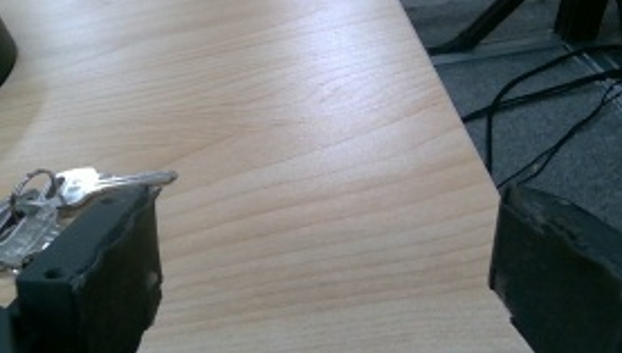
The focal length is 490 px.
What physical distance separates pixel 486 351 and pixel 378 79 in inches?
4.82

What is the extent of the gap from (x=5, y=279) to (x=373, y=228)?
122mm

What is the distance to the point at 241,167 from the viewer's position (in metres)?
0.180

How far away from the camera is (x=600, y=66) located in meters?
1.181

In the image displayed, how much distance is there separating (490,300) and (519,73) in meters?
1.199

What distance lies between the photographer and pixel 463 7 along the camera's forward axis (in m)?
1.418

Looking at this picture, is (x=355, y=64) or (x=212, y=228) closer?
(x=212, y=228)

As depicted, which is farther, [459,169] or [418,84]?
[418,84]

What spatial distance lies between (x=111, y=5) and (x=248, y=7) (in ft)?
0.322

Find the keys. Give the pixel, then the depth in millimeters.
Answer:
(23,223), 163 millimeters

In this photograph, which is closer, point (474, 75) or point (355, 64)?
point (355, 64)

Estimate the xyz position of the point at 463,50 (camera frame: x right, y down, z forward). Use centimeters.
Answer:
(39.5, -32.6, 129.6)

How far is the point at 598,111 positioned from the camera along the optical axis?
3.522 ft

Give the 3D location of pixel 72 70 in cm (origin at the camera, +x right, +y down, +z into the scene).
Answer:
(-12.5, -5.5, 25.0)

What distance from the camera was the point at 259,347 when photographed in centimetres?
12.8

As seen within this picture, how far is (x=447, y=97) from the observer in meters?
0.194

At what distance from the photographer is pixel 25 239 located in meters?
0.158

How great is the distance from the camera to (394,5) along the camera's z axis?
25.4 cm
